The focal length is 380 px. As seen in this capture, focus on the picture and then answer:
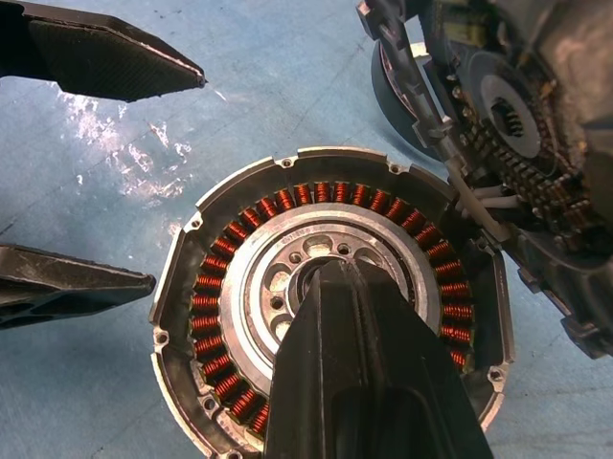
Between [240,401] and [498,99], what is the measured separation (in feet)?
0.29

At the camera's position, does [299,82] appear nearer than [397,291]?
No

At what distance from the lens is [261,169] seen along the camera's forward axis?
12.1cm

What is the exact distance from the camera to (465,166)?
0.296 feet

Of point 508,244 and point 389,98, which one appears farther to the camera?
point 389,98

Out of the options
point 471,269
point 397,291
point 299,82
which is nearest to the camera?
point 397,291

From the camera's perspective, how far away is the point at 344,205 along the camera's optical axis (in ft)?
0.39

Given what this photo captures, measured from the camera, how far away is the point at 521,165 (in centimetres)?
6.8

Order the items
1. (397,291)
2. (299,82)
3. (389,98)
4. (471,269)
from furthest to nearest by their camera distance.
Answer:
(299,82) > (389,98) > (471,269) > (397,291)

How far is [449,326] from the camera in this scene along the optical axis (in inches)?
3.91

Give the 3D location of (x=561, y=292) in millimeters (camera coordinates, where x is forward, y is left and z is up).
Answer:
(74, -51, -12)

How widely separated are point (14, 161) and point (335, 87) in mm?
153

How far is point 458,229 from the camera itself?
4.31 inches

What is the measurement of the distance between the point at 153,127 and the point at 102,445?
13.0 centimetres

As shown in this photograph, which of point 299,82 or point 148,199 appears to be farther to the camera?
point 299,82

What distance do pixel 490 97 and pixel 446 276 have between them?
55 mm

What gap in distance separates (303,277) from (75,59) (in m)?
0.10

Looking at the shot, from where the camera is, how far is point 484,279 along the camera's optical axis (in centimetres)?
10.1

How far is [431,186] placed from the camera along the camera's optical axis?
0.370 feet

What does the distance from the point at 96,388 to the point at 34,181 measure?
0.329 feet

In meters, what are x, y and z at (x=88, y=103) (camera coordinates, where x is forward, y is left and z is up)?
(0.187, 0.106, 0.063)

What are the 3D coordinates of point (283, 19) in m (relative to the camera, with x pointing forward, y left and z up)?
(0.201, 0.010, 0.113)

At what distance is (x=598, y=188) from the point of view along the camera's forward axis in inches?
1.80
